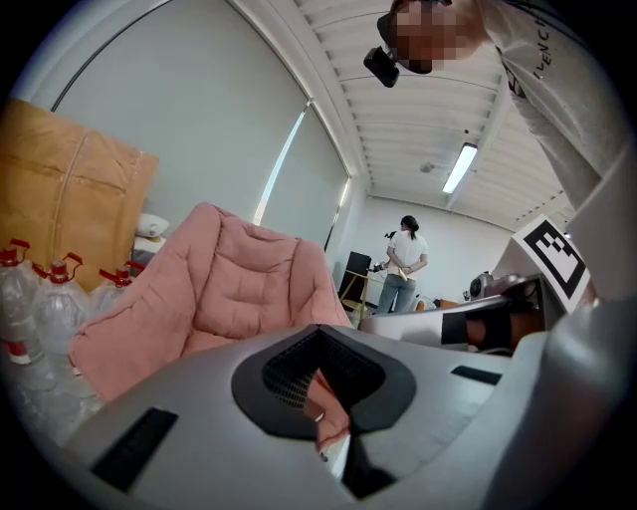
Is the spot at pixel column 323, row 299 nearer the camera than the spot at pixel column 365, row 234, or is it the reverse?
Going with the spot at pixel column 323, row 299.
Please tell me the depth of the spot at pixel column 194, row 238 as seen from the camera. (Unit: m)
0.42 meters, roughly.
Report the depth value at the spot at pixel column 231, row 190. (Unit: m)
About 1.01 meters.
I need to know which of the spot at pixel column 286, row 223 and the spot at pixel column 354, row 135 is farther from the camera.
The spot at pixel column 354, row 135, I'd say.
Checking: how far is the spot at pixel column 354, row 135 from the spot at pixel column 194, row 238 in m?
Estimated: 2.58 meters.
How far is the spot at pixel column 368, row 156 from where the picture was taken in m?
2.51 meters or so.
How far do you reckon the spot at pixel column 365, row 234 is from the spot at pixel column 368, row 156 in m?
I'd say 1.69 meters.
